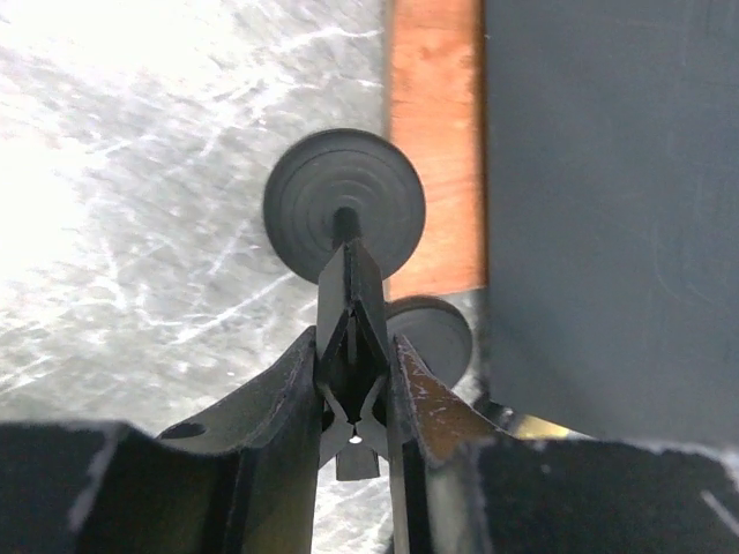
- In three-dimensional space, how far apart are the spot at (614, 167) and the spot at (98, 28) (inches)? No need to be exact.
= 12
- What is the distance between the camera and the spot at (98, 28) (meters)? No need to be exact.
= 0.27
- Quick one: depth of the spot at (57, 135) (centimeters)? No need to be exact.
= 28
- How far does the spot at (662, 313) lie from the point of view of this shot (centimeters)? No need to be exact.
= 32
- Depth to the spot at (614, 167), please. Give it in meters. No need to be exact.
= 0.31
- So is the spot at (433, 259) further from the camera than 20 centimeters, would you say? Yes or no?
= yes
